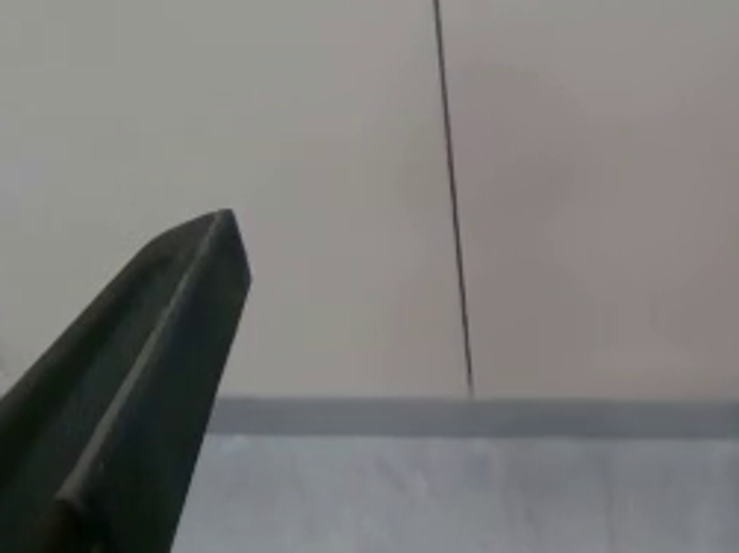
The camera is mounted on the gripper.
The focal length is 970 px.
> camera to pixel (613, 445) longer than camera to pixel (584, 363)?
yes
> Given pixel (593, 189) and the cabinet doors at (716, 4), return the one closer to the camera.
the cabinet doors at (716, 4)
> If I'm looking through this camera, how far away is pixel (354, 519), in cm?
about 90.7 cm
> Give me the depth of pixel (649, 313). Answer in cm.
about 75.6 cm
